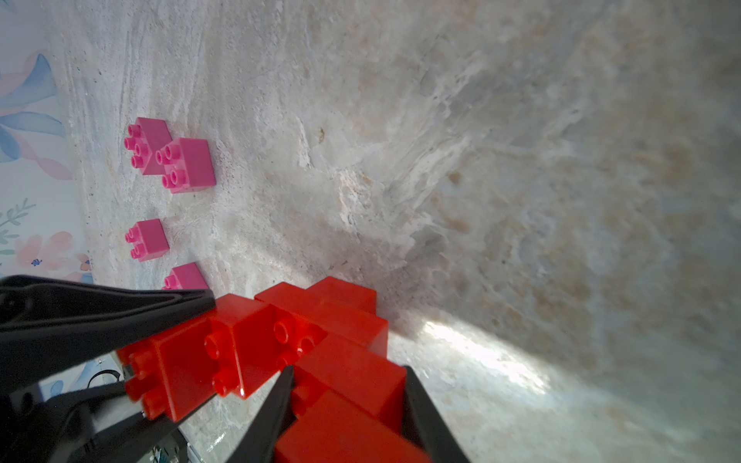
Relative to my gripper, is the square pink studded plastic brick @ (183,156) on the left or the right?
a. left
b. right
a.

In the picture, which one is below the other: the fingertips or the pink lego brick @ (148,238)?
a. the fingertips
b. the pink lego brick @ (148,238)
a.

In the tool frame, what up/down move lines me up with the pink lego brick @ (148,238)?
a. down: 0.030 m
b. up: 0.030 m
a.

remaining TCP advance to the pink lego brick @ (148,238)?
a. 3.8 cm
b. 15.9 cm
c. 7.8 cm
b.

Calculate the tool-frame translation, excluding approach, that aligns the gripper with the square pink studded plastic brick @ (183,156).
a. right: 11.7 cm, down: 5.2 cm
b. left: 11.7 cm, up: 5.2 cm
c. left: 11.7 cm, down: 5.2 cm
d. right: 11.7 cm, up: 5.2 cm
b.

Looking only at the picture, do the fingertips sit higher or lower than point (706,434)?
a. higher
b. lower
a.

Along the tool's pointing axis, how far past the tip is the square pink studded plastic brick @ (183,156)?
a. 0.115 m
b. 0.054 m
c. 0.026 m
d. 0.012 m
a.

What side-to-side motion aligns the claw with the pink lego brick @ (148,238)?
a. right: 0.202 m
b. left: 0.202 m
b.

